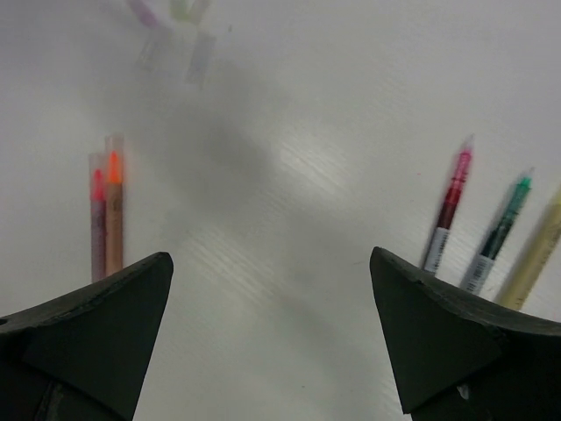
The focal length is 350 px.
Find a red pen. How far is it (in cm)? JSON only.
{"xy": [441, 232], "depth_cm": 22.7}
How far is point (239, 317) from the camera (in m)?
0.26
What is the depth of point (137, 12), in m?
0.29
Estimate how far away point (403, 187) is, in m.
0.24
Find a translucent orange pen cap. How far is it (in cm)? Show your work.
Pixel: (114, 142)
Edges: (114, 134), (114, 182)
Span in pixels = 182 − 134 = 48 px
True span ≈ 4.1 cm
Distance from the camera = focal length × true span ÷ span in pixels = 350 × 4.1 ÷ 48 = 29.9 cm
